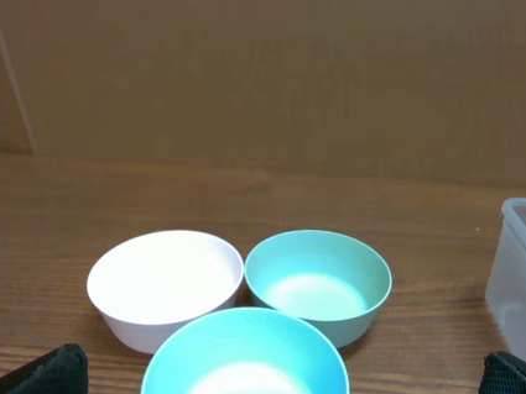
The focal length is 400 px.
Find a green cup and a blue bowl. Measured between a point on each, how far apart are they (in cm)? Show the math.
Green cup: pixel (318, 276), depth ≈ 38.6 cm
Blue bowl: pixel (244, 387), depth ≈ 27.7 cm
Gap in the image plane ≈ 8.6 cm
Depth gap = 38.6 - 27.7 = 10.9 cm
Straight-line distance = sqrt(gap in the image plane^2 + depth gap^2) = sqrt(8.6^2 + 10.9^2) = 13.9 cm
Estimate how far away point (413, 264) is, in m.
0.42
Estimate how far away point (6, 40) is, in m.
0.55
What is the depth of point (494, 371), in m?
0.09
